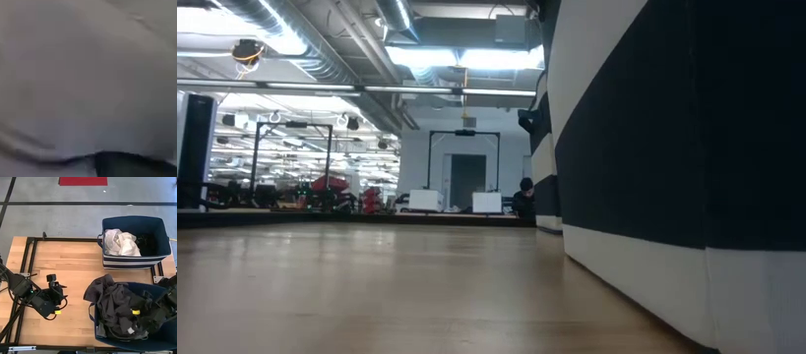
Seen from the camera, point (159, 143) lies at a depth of 99 mm.
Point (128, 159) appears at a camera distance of 97 mm.
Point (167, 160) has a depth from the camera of 101 mm.
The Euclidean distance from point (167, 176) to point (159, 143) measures 15 mm.
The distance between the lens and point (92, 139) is 97 mm.
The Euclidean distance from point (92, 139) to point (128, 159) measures 9 mm.
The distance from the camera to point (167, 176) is 85 mm.
